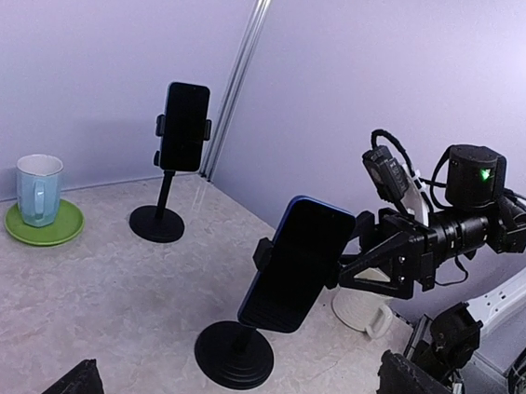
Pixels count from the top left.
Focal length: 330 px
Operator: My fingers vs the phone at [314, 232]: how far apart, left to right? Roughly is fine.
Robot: Just about 7 cm right.
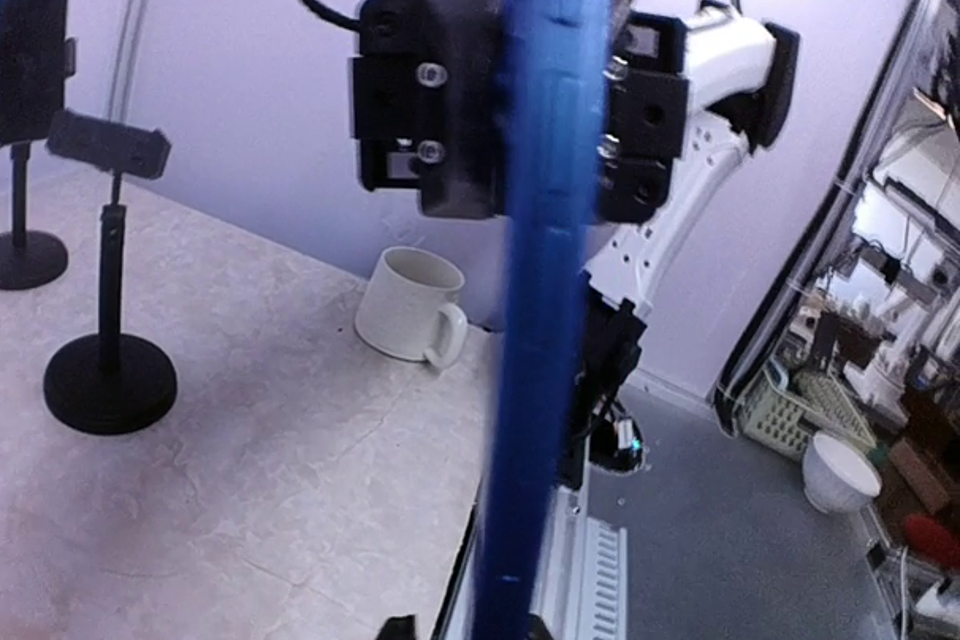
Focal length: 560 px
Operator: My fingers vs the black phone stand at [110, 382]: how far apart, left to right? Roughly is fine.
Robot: Just about 26 cm left.
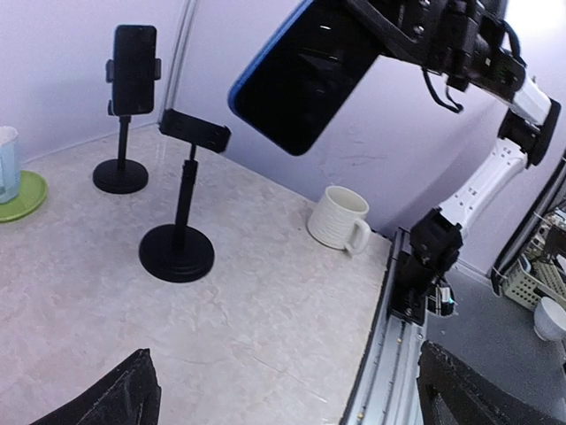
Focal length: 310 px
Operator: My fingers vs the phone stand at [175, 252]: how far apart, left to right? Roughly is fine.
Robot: Just about 15 cm left.
